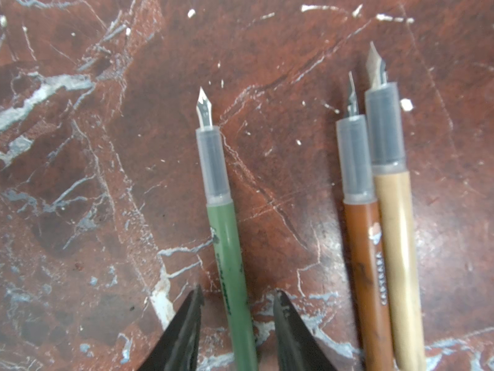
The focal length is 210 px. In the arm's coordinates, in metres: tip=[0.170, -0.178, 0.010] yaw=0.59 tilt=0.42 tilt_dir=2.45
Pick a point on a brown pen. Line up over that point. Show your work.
Brown pen: pixel (362, 214)
Where the gripper would land: (234, 305)
Offset right in the image ~ 0.050 m
Offset up in the image ~ 0.041 m
Image right, in the arm's axes = (cos(yaw), sin(yaw)) = (cos(0.59), sin(0.59)) = (0.831, 0.556)
Image up, in the arm's axes = (-sin(yaw), cos(yaw)) = (-0.556, 0.831)
Move = offset right * image right + offset up * image up = 0.050 * (0.831, 0.556) + 0.041 * (-0.556, 0.831) = (0.019, 0.062) m
Goal = tip + move = (0.170, -0.178) + (0.019, 0.062) = (0.189, -0.116) m
Distance to move = sqrt(0.019**2 + 0.062**2) = 0.065 m
Lined up to begin with (within 0.02 m)? 0.065 >= 0.02, so no
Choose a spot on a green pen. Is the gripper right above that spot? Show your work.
Green pen: pixel (220, 202)
Where the gripper would land: (234, 305)
Offset right in the image ~ -0.006 m
Offset up in the image ~ 0.044 m
Image right, in the arm's axes = (cos(yaw), sin(yaw)) = (cos(0.59), sin(0.59)) = (0.831, 0.556)
Image up, in the arm's axes = (-sin(yaw), cos(yaw)) = (-0.556, 0.831)
Move = offset right * image right + offset up * image up = -0.006 * (0.831, 0.556) + 0.044 * (-0.556, 0.831) = (-0.029, 0.033) m
Goal = tip + move = (0.170, -0.178) + (-0.029, 0.033) = (0.141, -0.145) m
Distance to move = sqrt((-0.029)**2 + 0.033**2) = 0.044 m
Lined up (within 0.02 m)? 0.044 >= 0.02, so no
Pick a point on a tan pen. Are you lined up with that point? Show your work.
Tan pen: pixel (383, 104)
Where the gripper would land: (234, 305)
Offset right in the image ~ 0.056 m
Offset up in the image ~ 0.079 m
Image right, in the arm's axes = (cos(yaw), sin(yaw)) = (cos(0.59), sin(0.59)) = (0.831, 0.556)
Image up, in the arm's axes = (-sin(yaw), cos(yaw)) = (-0.556, 0.831)
Move = offset right * image right + offset up * image up = 0.056 * (0.831, 0.556) + 0.079 * (-0.556, 0.831) = (0.003, 0.097) m
Goal = tip + move = (0.170, -0.178) + (0.003, 0.097) = (0.173, -0.081) m
Distance to move = sqrt(0.003**2 + 0.097**2) = 0.097 m
Lined up (within 0.02 m)? 0.097 >= 0.02, so no
